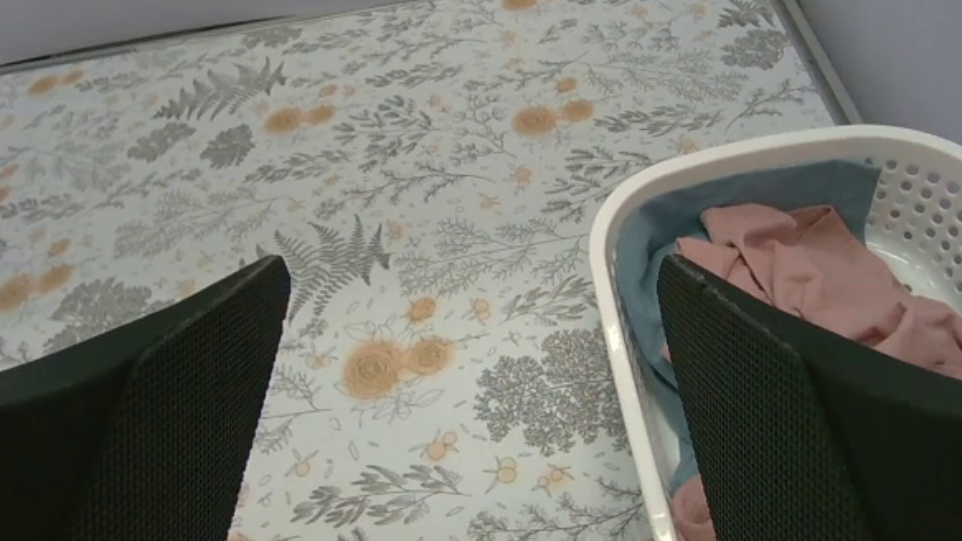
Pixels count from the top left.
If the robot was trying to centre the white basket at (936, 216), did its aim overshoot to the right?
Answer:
no
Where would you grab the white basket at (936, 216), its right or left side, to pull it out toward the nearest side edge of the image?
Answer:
right
